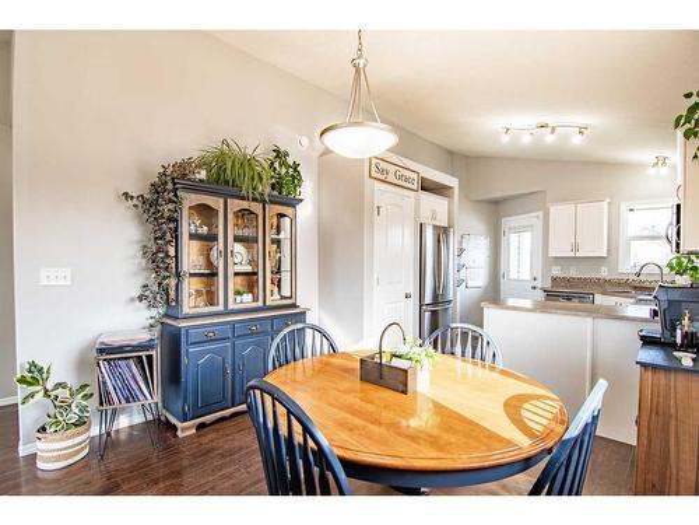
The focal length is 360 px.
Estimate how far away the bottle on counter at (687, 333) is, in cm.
186.2
